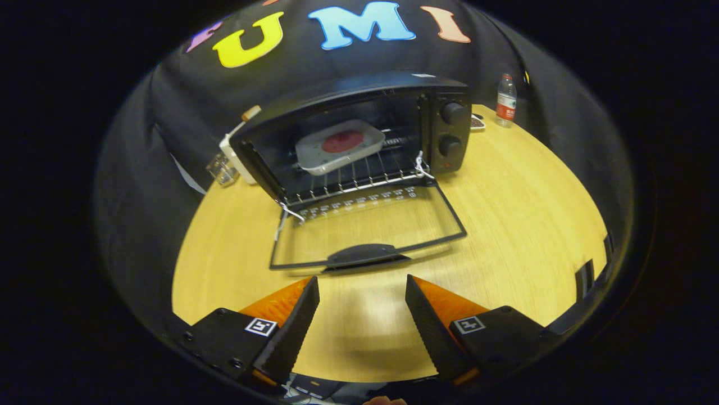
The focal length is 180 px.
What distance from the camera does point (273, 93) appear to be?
16.98 inches

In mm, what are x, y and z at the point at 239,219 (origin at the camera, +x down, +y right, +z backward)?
(34, -270, -319)

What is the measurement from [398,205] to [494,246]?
163 mm

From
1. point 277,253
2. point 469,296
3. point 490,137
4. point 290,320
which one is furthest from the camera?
point 490,137

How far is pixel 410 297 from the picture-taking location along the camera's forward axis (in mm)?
126

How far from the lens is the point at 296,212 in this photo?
29.5 centimetres

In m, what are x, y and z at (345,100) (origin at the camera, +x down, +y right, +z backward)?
(-0.127, -0.020, -0.160)

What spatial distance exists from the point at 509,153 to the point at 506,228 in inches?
9.58

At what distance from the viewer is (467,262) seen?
0.623 feet

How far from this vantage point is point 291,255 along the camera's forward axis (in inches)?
9.61

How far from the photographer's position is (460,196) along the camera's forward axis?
0.26m

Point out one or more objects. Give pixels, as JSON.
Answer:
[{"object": "toaster oven", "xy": [359, 135]}]

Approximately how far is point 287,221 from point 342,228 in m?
0.10

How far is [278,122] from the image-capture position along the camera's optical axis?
16.4cm

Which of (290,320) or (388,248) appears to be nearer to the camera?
(290,320)

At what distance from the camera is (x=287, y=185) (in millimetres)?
272

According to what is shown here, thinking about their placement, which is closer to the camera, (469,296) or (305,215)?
(469,296)

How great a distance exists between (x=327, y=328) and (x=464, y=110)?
0.35m
